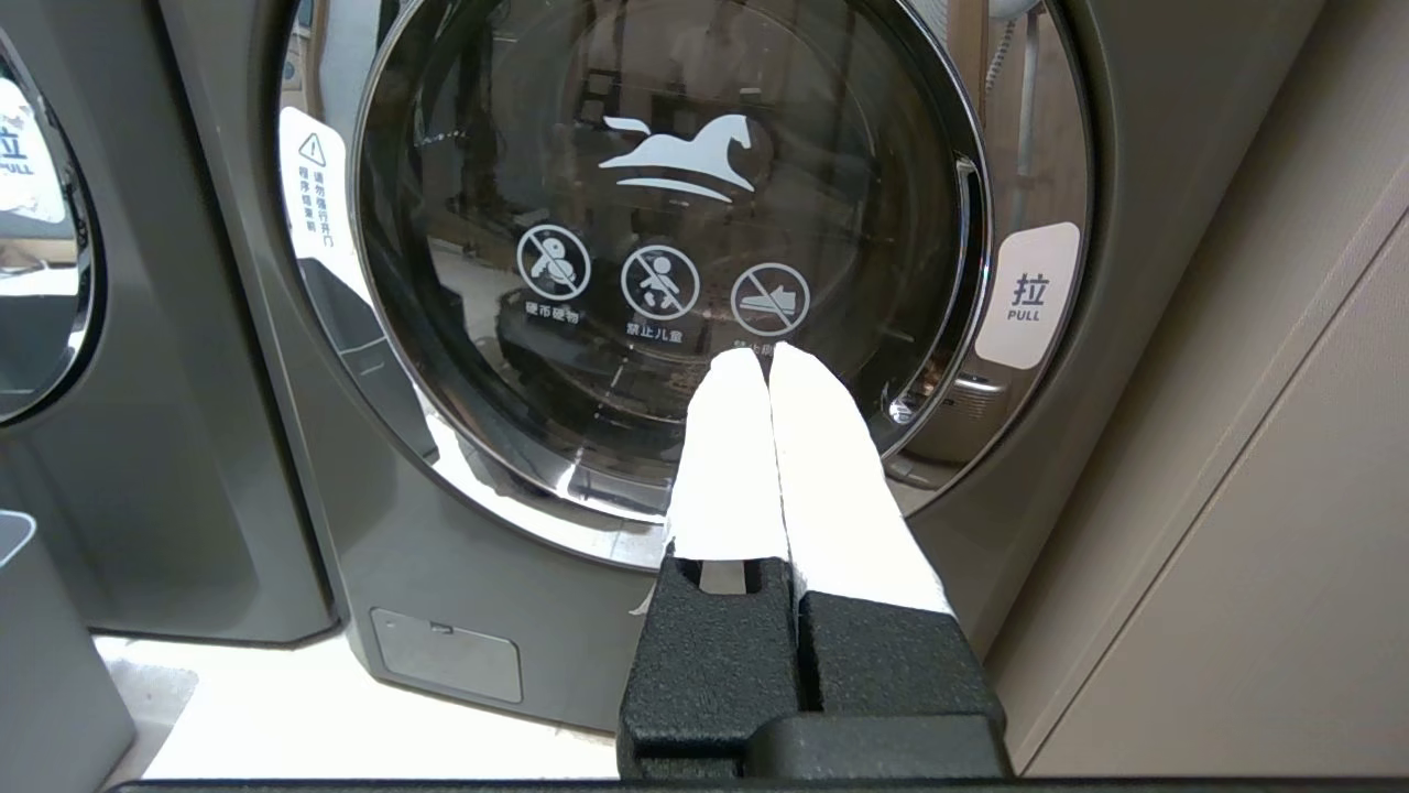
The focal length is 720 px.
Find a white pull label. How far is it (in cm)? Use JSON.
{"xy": [1039, 251], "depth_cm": 44.1}
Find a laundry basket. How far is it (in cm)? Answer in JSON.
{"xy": [66, 723], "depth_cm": 63.5}
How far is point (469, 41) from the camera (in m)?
0.42
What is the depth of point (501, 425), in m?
0.56
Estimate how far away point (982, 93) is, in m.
0.40
